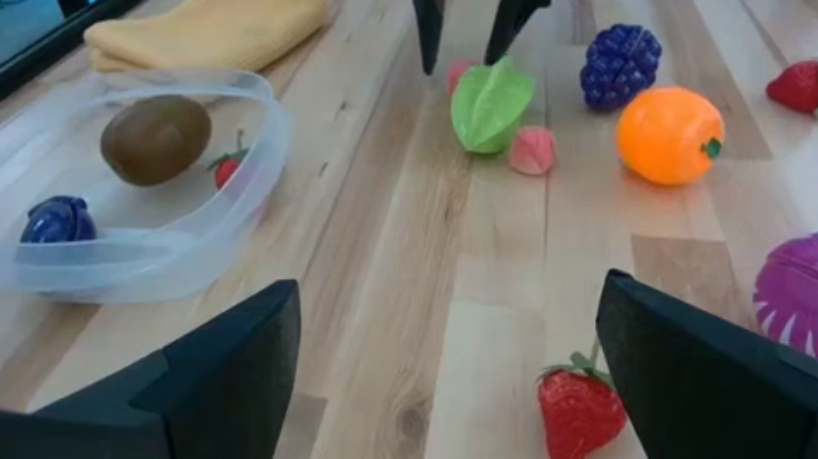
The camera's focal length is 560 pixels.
[request] distance left right from fingers to the brown toy at pixel x=156, y=137? Roughly is fine.
[reply] 0.15 metres left
[request] With 0.03 metres more along my pointing direction, would I still be short of the red toy strawberry at pixel x=578, y=397? Yes or no?
[reply] yes
[request] What's the forward offset of the brown toy at pixel x=156, y=137 from the fingertips along the tool axis? Roughly is fine.
[reply] about 0.22 metres
[request] sideways and vertical correction to aim the gripper at the yellow-orange cloth at pixel x=244, y=18? Roughly is fine.
[reply] 0.14 metres left and 0.04 metres up
